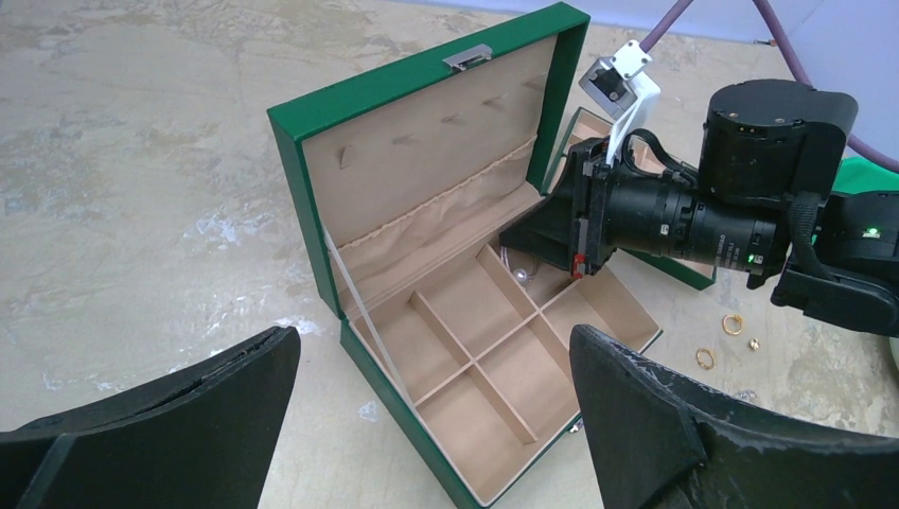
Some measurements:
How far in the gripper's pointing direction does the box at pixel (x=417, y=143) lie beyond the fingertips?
18.0 cm
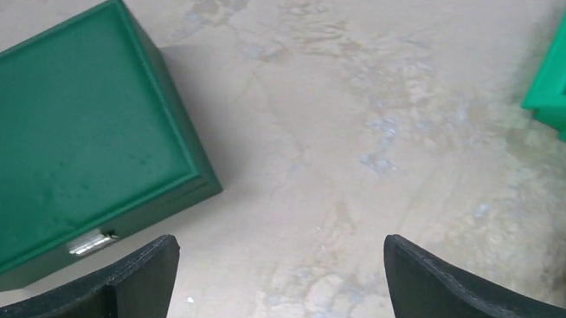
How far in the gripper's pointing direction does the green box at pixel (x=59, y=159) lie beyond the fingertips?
13.1 cm
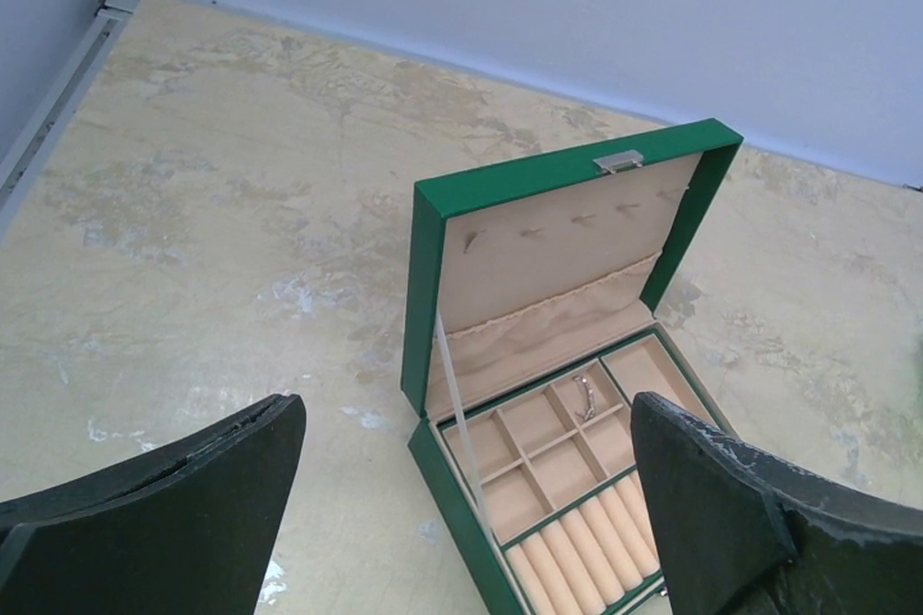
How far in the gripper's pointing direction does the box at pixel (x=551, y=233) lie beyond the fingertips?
18.6 cm
